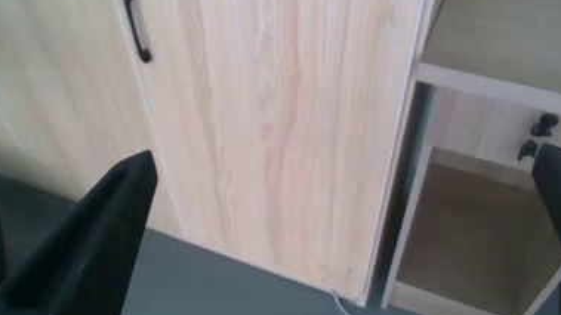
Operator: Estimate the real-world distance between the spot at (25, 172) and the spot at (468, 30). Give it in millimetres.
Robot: 1152 mm
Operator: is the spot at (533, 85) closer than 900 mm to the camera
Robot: yes
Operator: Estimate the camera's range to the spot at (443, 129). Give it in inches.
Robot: 27.3 in
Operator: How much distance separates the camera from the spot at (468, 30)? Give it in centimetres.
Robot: 67.1 cm
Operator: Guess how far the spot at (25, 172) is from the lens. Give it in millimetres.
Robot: 1314 mm
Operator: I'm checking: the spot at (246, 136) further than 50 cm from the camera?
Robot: yes
